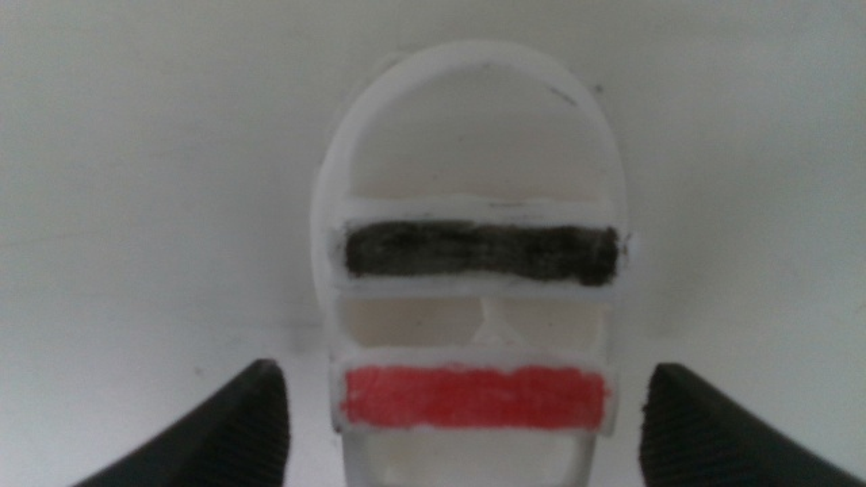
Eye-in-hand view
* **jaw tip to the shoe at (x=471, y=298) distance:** 2.5 cm
